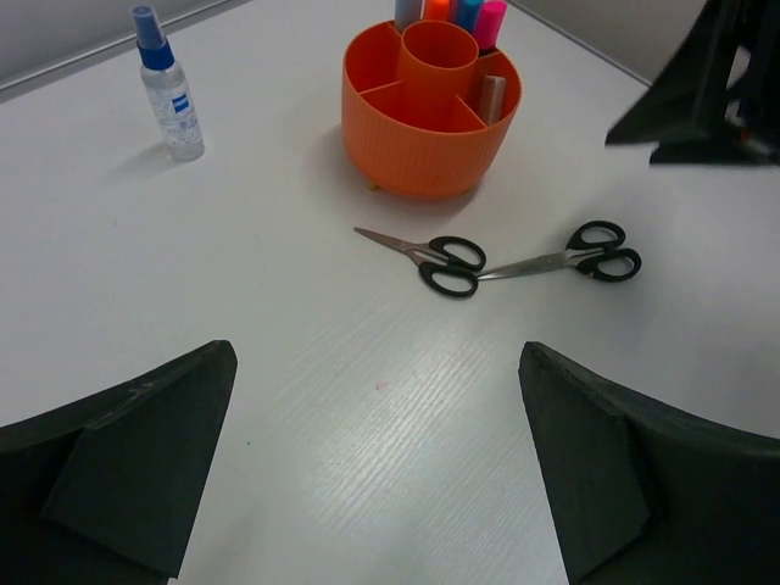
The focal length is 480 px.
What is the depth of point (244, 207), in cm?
41.0
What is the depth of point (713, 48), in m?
0.28
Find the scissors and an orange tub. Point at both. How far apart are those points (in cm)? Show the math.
Scissors: at (432, 256), depth ≈ 40.9 cm
Orange tub: at (416, 134), depth ≈ 35.6 cm
Gap in the image plane ≈ 8.8 cm
Depth gap = 40.9 - 35.6 = 5.3 cm
Total distance = √(gap in the image plane² + depth gap²) = √(8.8² + 5.3²) = 10.3 cm
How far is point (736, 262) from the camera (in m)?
0.46
